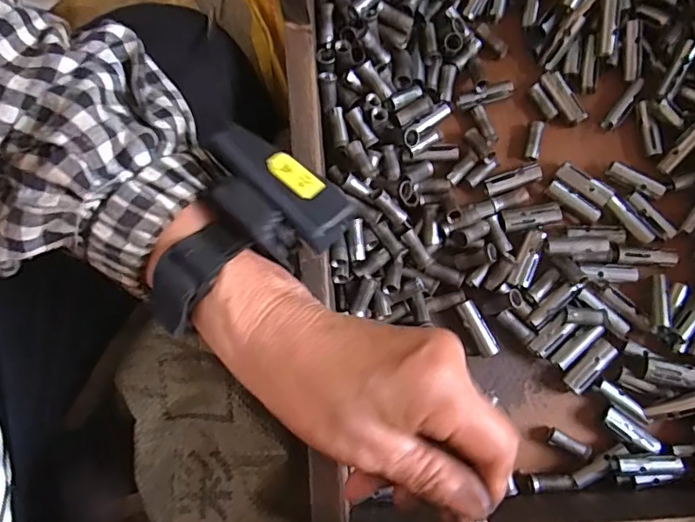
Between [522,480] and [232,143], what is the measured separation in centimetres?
25.7

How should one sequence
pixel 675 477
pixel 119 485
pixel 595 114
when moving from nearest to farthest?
1. pixel 675 477
2. pixel 595 114
3. pixel 119 485

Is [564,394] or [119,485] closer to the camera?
[564,394]

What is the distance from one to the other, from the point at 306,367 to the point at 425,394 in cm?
4.9

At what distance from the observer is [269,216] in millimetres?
233

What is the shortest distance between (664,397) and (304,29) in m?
0.307

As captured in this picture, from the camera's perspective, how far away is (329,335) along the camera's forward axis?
0.733 feet

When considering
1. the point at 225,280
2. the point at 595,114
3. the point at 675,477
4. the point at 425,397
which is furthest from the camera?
the point at 595,114

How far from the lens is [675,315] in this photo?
1.024 ft

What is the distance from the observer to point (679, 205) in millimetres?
334

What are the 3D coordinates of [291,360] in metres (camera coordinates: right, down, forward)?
(-0.023, 0.041, 0.219)

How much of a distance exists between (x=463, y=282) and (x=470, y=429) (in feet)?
0.456

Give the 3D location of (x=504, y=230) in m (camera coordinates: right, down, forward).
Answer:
(0.100, -0.020, 0.332)

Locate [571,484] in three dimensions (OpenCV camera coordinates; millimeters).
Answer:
(135, 134, 311)

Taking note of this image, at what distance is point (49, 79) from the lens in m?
0.242

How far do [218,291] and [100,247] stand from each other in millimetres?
57

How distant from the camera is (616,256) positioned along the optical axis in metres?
0.327

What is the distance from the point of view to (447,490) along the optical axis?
8.50 inches

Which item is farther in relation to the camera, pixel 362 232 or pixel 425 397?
pixel 362 232

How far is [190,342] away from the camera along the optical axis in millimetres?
343

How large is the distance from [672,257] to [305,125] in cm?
24.0

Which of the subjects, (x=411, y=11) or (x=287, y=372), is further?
(x=411, y=11)

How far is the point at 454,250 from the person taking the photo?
33.4 centimetres
